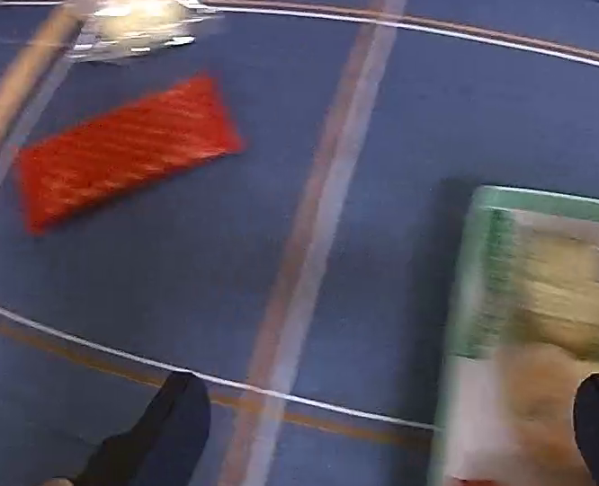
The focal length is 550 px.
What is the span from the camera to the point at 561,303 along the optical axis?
199 millimetres

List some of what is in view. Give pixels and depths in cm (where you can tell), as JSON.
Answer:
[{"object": "red packet", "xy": [130, 153], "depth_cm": 27.8}, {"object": "clear-wrapped pale snack", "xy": [139, 9]}]

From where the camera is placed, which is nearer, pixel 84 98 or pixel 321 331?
pixel 321 331

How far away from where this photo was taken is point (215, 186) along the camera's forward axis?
0.272m

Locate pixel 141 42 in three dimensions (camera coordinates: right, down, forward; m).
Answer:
(-0.096, -0.116, 0.303)

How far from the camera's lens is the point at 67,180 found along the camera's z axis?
0.274m

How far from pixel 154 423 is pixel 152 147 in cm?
20.8

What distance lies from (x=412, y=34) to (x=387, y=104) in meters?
0.059

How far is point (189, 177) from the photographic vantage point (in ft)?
0.907

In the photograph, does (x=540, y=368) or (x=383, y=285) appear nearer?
(x=540, y=368)

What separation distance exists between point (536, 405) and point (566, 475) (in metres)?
0.035

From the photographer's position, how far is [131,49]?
1.004ft

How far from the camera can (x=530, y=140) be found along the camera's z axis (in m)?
0.264

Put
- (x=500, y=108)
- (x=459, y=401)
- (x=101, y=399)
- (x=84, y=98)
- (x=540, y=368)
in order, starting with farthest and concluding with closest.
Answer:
1. (x=84, y=98)
2. (x=500, y=108)
3. (x=101, y=399)
4. (x=459, y=401)
5. (x=540, y=368)

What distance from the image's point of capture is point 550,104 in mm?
274

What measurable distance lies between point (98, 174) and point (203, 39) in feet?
0.365

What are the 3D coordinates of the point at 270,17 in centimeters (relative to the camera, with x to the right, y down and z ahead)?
(-2.2, -14.0, 32.7)

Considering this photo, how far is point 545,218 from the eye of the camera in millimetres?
223
